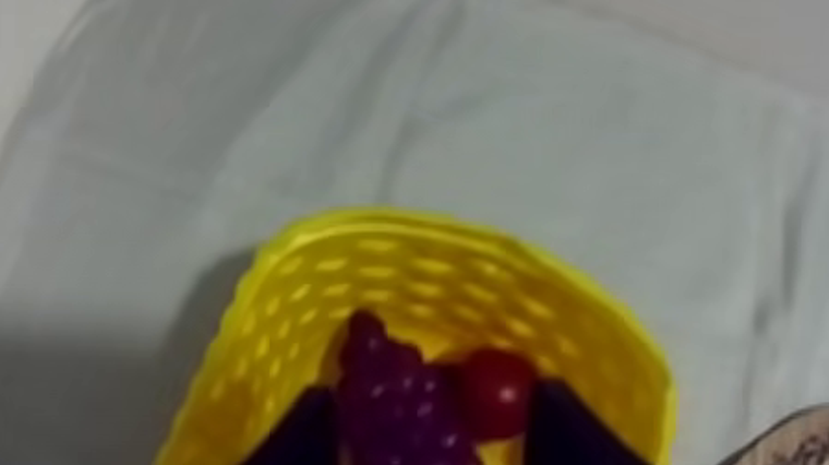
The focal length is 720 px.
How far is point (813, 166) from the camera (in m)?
0.460
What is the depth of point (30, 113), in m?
0.422
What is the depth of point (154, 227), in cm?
39.7
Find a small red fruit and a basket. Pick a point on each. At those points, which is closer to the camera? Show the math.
Small red fruit: at (495, 392), depth ≈ 33.6 cm
Basket: at (261, 333), depth ≈ 29.7 cm
Compare the depths: 29.7 < 33.6
Answer: basket
